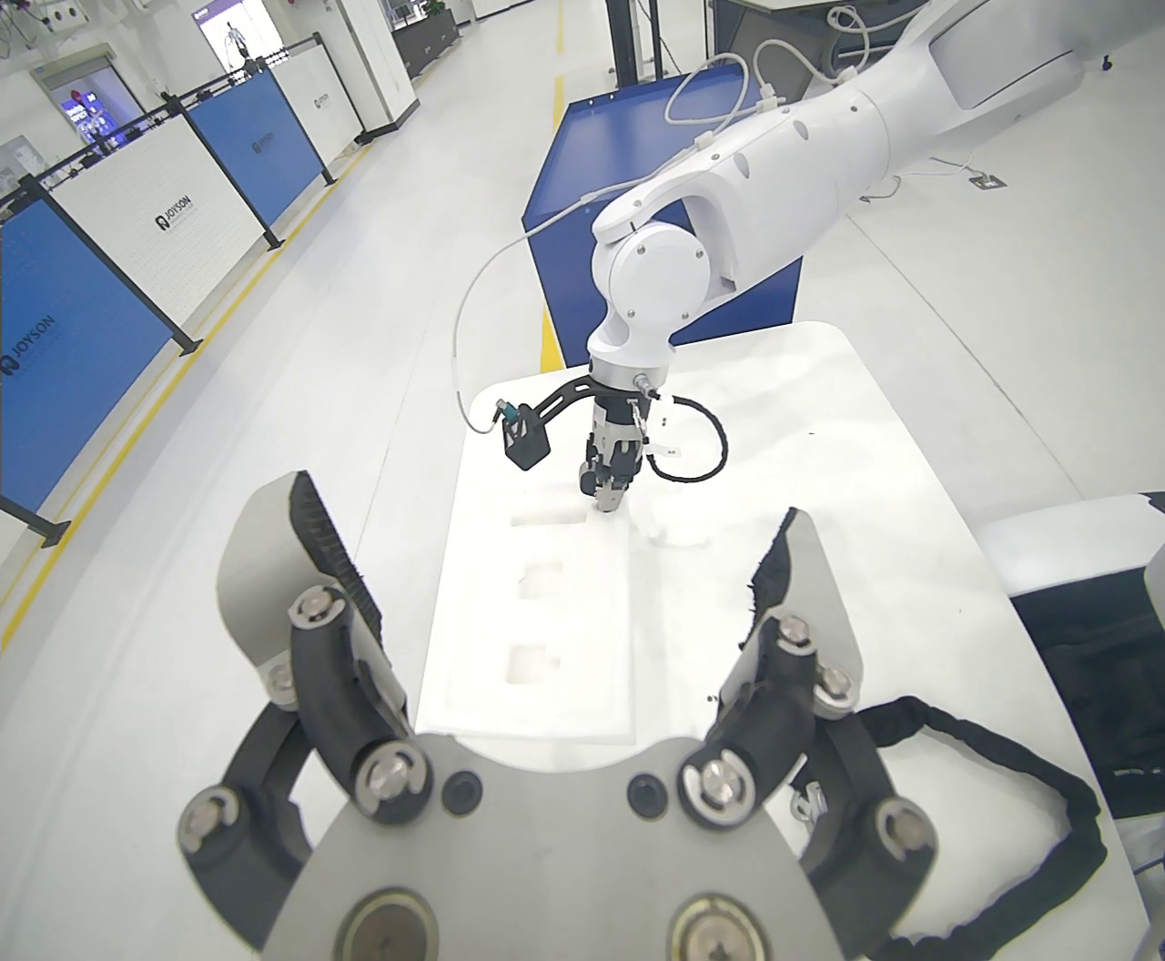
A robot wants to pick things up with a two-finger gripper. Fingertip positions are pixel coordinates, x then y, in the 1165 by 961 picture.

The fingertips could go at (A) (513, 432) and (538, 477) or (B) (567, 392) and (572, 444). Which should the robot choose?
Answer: B

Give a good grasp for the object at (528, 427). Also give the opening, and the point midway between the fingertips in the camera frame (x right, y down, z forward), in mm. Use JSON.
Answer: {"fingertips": [[491, 436], [576, 430]], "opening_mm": 90, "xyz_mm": [-25, -53, 429]}

